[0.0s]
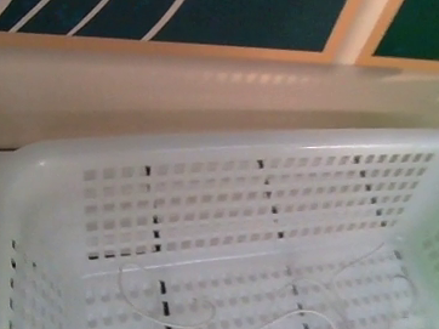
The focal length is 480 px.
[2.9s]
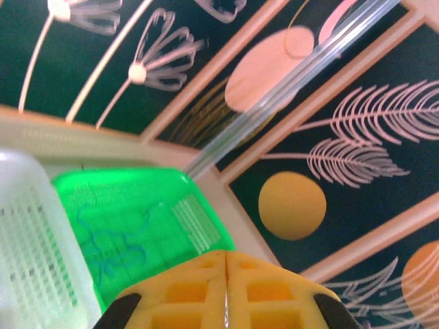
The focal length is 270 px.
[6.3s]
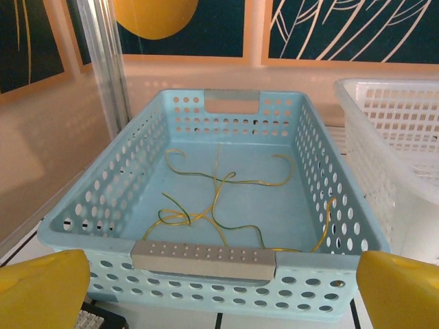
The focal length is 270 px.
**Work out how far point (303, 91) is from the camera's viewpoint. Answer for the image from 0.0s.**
39.1 cm

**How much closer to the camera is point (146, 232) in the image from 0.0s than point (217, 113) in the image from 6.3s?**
7.5 cm

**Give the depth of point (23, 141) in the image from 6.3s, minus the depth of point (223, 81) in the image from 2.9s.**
-24.7 cm

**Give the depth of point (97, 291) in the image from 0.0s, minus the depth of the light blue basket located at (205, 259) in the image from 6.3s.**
17.6 cm

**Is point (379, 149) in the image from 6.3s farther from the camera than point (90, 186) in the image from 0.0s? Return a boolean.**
false

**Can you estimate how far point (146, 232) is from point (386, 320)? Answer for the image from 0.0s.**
19.3 cm

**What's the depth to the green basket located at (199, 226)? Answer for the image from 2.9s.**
65.5 cm

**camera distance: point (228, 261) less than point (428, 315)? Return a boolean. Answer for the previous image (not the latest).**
true

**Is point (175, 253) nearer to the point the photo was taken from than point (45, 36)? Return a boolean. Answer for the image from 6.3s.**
true

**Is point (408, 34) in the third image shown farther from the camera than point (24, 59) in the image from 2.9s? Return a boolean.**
true

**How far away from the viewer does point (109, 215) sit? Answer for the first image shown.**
30.5 cm

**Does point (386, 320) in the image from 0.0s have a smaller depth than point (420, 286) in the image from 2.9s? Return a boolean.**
true

